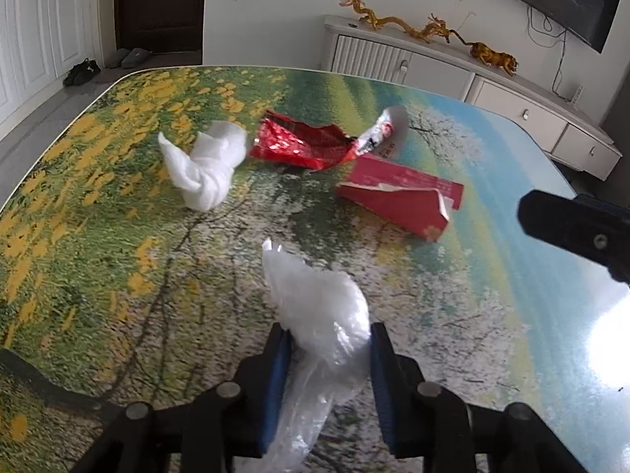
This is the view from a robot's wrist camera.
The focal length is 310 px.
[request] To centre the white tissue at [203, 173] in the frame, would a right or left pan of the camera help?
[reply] Left.
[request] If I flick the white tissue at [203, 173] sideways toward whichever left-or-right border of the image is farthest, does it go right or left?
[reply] Right.
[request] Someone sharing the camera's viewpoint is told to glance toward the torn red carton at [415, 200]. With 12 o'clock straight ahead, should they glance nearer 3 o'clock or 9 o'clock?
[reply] 3 o'clock.
